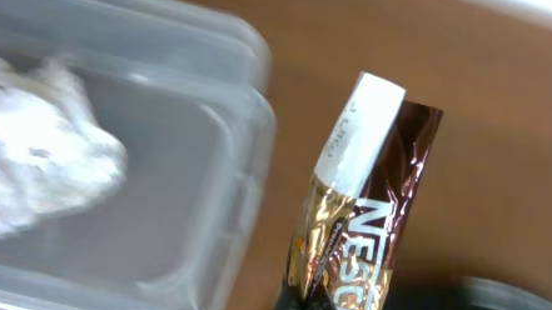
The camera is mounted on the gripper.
range to the spot at (449, 53) - 37 cm
lens-to-crumpled napkin located at (8, 161) distance - 30 cm
the wooden table located at (533, 136) vs the spot at (421, 304) nearer camera - The spot at (421, 304)
less depth (the spot at (244, 238) vs the spot at (377, 14)) - The spot at (244, 238)
lens-to-spot at (3, 119) distance - 31 cm
